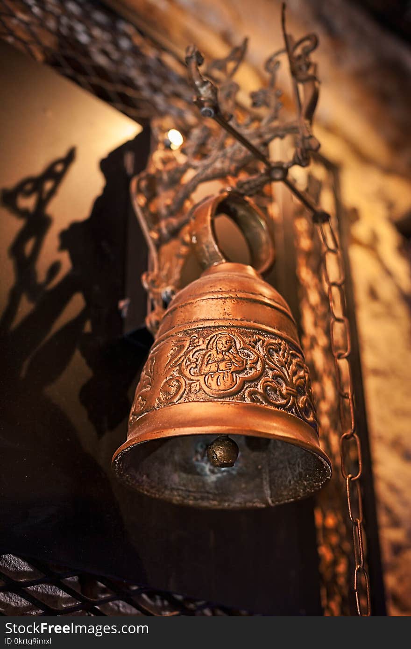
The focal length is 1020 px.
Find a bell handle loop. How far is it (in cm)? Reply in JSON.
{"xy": [244, 221], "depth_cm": 64.0}
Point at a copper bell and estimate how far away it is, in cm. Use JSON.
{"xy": [224, 385], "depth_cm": 51.9}
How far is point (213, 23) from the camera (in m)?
0.833
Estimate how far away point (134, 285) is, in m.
0.701
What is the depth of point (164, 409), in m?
0.524
